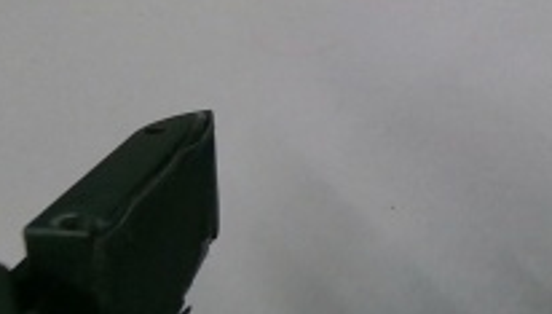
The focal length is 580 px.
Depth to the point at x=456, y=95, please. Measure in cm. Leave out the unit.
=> 15
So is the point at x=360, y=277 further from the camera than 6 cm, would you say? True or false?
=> True
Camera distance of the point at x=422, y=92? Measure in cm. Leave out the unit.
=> 16
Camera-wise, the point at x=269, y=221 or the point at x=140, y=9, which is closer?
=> point at x=269, y=221
